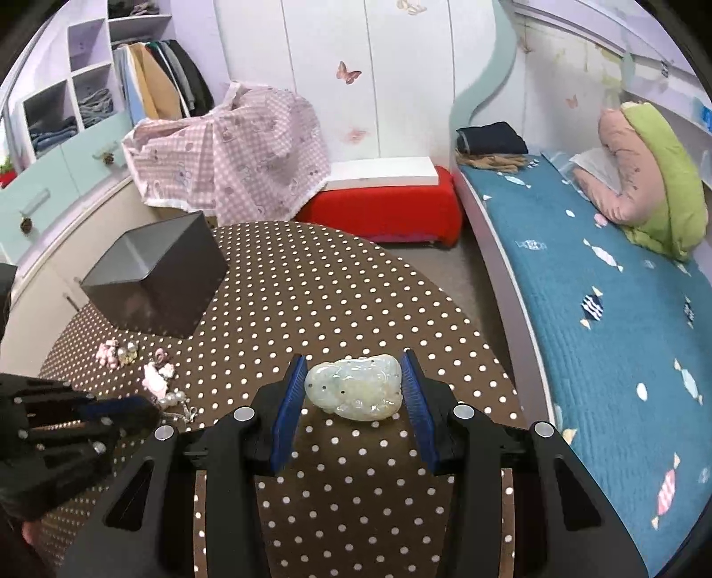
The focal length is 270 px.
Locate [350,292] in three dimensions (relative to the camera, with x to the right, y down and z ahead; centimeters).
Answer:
(0.0, -0.2, 21.7)

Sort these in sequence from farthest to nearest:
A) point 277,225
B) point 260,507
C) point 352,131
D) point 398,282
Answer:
point 352,131
point 277,225
point 398,282
point 260,507

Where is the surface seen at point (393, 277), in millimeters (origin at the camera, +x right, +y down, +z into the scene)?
(34, -15, 221)

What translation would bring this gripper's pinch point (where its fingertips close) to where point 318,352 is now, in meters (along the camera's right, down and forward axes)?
(-0.023, 0.002, 0.052)

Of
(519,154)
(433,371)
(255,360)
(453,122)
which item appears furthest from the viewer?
(453,122)

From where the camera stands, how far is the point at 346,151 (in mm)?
1375

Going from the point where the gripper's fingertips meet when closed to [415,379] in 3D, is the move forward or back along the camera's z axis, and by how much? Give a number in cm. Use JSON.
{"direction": "back", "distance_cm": 3.6}

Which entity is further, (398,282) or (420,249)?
(420,249)

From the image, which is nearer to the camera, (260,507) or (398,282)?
(260,507)

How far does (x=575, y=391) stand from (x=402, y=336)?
17.77 inches

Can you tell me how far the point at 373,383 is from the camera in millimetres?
113

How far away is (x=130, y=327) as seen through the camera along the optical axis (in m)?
0.22

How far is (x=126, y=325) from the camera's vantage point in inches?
8.61

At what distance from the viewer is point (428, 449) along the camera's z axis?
68 mm

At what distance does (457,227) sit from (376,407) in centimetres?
129.1

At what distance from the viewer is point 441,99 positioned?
3.555 ft

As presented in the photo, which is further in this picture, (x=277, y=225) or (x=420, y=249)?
(x=420, y=249)

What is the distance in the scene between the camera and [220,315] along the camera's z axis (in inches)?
8.66

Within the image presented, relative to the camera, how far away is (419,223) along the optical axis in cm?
124.6

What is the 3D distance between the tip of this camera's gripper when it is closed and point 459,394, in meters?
0.07

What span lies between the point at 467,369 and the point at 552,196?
44.13 inches

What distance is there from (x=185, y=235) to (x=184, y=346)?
0.305 feet

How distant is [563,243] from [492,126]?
2.474 ft

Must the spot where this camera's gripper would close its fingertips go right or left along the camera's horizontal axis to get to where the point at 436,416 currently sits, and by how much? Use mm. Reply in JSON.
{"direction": "right", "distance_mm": 24}

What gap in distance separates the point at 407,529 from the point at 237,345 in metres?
0.17

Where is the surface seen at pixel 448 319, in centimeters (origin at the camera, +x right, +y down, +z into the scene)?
(6.8, 1.7, 18.4)

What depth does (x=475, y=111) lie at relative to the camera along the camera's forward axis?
1.07 metres
